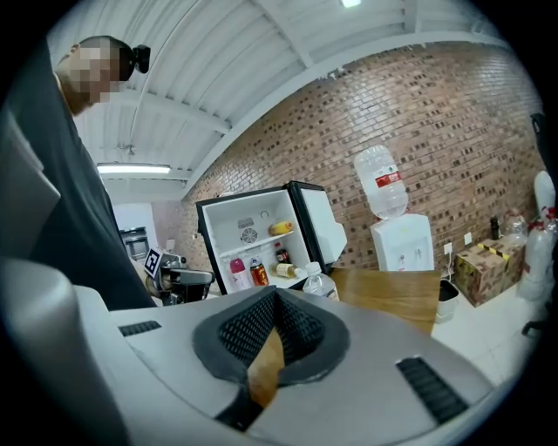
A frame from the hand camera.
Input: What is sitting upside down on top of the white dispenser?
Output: A large clear water bottle
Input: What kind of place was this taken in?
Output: An indoor room with a brick wall
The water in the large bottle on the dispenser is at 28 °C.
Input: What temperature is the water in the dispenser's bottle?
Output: The water in the dispenser's bottle is at 28 °C.
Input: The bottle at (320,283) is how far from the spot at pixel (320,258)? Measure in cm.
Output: 33.7 cm
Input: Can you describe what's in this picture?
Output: A fisheye view past a grey gripper shows an open mini fridge holding drinks, a water dispenser by a brick wall, and a person in dark clothes standing on the left.
